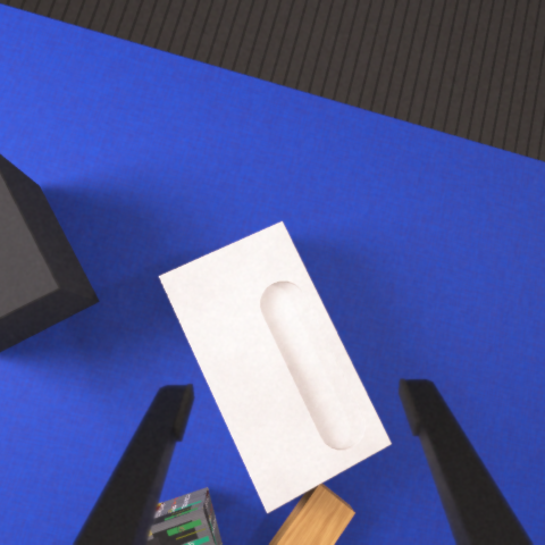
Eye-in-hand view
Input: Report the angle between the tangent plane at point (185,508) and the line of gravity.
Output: About 0°.
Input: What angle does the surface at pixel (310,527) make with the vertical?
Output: About 90°.
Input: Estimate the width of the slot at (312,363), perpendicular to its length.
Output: About 0.029 m.
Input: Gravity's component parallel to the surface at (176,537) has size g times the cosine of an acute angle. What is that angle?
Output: About 65°.
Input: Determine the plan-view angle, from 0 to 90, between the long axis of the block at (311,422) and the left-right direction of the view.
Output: About 64°.
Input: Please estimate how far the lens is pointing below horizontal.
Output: About 80°.
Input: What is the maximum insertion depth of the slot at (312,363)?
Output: About 0.006 m.
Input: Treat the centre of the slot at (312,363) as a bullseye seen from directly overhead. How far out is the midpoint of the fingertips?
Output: About 0.029 m.
